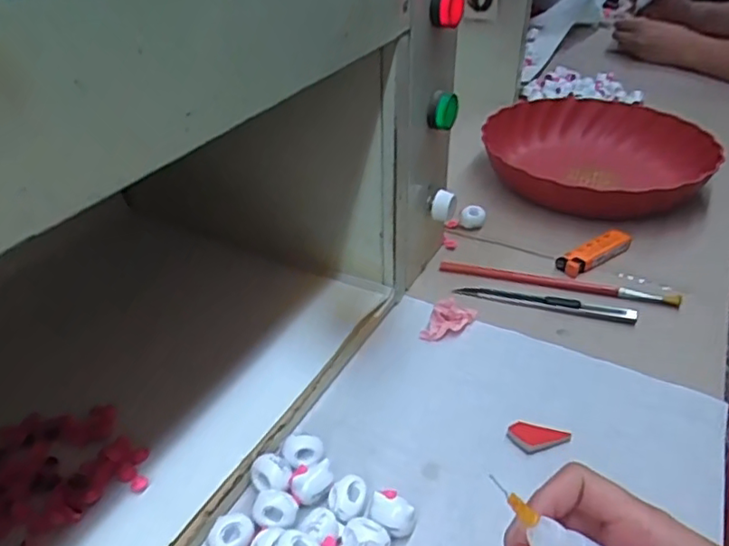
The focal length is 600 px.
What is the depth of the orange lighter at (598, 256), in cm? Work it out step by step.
Opposite edges: (558, 270), (628, 233)
Actual size: about 7.0 cm
Apparent size = sqrt((628 - 558)^2 + (270 - 233)^2) = 79 px
Distance from the camera = focal length * actual size / apparent size = 600 * 7.0 / 79 = 53.2 cm
